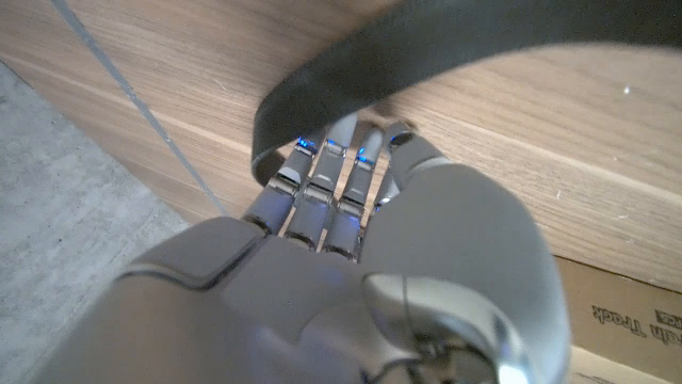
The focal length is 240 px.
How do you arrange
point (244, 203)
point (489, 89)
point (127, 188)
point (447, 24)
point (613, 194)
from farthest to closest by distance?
1. point (127, 188)
2. point (244, 203)
3. point (613, 194)
4. point (489, 89)
5. point (447, 24)

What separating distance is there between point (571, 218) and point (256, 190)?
0.329m

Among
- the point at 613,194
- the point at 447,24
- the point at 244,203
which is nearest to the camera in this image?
the point at 447,24

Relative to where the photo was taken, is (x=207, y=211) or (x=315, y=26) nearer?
(x=315, y=26)

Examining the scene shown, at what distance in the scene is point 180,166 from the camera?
0.366m

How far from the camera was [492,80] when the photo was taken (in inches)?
4.61

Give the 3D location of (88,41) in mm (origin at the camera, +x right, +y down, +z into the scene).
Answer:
(-223, -128, 206)

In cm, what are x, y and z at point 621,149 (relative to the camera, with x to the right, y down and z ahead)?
(14.1, -2.4, 12.1)

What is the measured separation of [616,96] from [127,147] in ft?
1.799

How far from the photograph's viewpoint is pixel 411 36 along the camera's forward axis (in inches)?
4.20

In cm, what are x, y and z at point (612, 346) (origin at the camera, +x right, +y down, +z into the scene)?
(19.8, 10.0, 17.6)

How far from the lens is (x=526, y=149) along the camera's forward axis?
13.9 centimetres

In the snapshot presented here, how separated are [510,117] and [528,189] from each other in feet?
0.197

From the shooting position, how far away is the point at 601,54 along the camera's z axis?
9.6 centimetres

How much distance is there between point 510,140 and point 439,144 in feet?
0.129

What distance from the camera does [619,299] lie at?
0.623 feet

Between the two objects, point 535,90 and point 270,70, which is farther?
point 270,70

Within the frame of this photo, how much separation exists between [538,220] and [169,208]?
76.5 centimetres

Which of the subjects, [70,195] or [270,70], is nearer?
[270,70]

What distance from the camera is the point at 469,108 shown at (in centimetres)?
13.2

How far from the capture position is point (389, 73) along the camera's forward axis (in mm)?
114

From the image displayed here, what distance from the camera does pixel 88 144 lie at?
0.417 metres

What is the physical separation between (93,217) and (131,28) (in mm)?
462
